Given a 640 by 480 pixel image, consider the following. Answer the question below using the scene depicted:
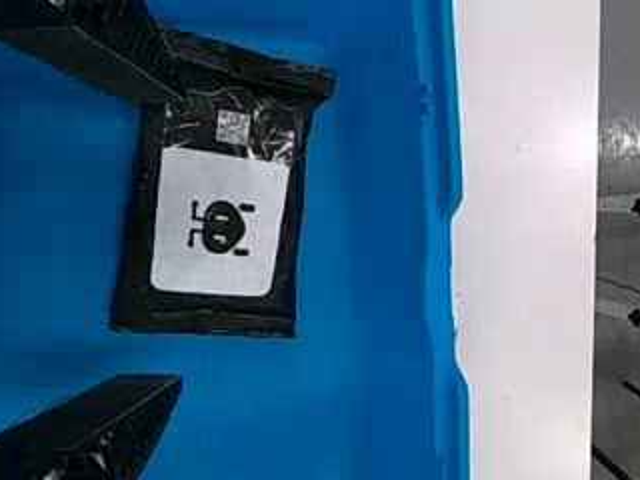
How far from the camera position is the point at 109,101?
0.205m

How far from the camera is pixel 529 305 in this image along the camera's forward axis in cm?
31.4

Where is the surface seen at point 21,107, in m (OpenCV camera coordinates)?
(-0.129, -0.058, 0.195)

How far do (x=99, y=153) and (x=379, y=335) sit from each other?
0.169 meters

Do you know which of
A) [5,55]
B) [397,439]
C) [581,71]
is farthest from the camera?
[581,71]

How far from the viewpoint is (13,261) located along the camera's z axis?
200 millimetres

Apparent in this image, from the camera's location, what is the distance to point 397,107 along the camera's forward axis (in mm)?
201

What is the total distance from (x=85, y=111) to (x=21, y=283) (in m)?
0.083

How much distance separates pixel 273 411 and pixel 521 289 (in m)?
0.195

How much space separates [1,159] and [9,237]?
34 millimetres

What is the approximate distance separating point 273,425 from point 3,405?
0.129 meters

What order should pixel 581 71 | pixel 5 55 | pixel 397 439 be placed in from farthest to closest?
1. pixel 581 71
2. pixel 397 439
3. pixel 5 55

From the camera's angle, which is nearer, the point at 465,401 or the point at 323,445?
the point at 465,401

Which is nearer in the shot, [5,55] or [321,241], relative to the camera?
[5,55]

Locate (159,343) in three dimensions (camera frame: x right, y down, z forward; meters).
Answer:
(-0.081, 0.052, 0.225)

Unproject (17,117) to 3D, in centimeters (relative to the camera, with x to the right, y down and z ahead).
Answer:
(-13.1, -5.4, 19.5)

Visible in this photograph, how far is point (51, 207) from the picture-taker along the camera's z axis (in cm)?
20.2

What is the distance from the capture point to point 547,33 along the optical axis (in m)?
0.292

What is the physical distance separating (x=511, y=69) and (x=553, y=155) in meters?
0.071

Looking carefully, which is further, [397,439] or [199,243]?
[397,439]

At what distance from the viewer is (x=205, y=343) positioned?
0.234 m

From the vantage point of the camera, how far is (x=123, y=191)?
0.211 meters

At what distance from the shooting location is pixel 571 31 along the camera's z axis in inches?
11.77
